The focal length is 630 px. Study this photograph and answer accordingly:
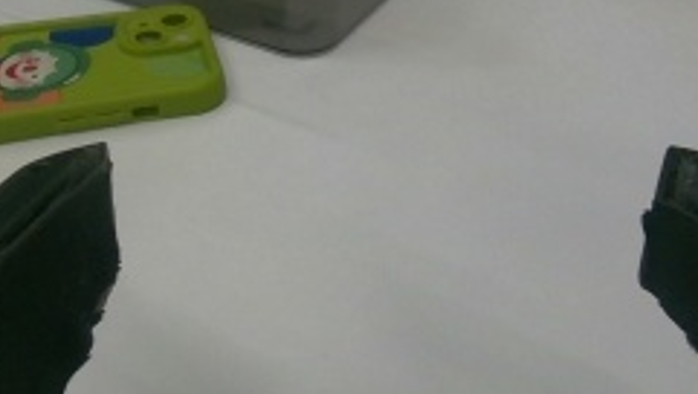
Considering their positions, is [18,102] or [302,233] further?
[18,102]

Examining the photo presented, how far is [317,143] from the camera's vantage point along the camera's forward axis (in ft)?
0.81

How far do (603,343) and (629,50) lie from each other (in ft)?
0.59

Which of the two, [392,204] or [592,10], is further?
[592,10]

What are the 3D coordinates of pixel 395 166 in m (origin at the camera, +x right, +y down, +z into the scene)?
(0.017, -0.012, 0.238)

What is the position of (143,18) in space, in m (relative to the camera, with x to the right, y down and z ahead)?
(-0.096, -0.083, 0.283)

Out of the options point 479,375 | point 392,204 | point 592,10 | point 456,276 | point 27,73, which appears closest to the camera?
point 479,375

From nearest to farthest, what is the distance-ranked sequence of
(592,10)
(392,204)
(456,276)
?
1. (456,276)
2. (392,204)
3. (592,10)

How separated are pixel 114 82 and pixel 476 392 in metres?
0.18

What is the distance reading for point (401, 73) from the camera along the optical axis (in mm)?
284

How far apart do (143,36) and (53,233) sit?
0.738 ft

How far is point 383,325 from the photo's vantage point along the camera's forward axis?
0.614ft

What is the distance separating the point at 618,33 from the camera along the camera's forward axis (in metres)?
0.32

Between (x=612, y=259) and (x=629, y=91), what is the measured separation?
0.348 ft

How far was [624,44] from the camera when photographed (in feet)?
1.03

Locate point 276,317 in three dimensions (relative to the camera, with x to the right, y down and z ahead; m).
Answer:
(-0.021, 0.035, 0.187)

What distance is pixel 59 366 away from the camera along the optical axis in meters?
0.08

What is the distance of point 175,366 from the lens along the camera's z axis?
0.17 metres

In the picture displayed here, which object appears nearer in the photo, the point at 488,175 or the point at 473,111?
the point at 488,175

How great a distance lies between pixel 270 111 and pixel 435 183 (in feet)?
0.25

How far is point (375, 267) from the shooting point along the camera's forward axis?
20.2 cm

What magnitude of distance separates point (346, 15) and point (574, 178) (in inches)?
5.03

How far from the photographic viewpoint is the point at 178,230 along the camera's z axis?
0.21m
